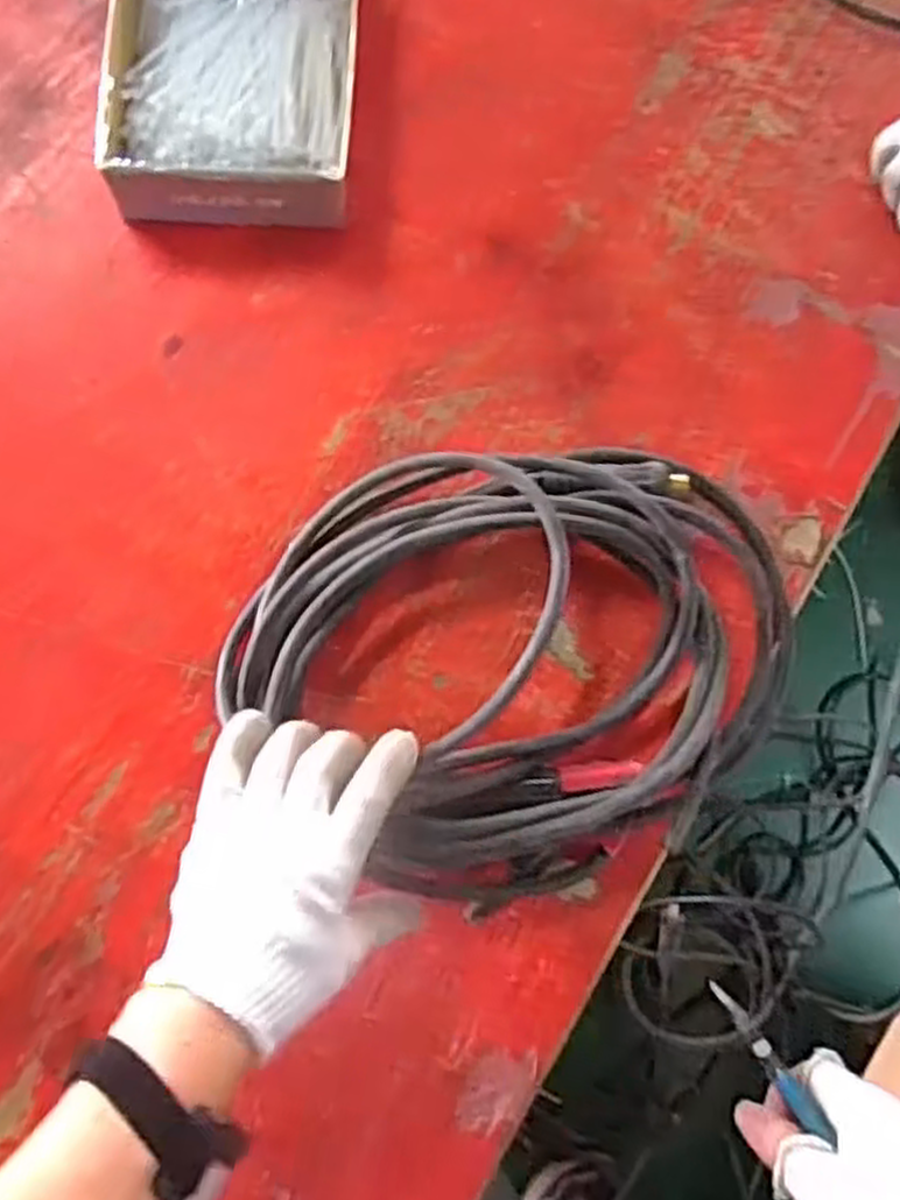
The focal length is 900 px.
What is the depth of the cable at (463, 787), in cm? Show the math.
Endpoints: (214, 671), (784, 671)
True size ≈ 37.0 cm
Apparent size = 784 − 214 = 570 px
Depth = focal length × true size / apparent size = 900 × 37.0 / 570 = 58.4 cm
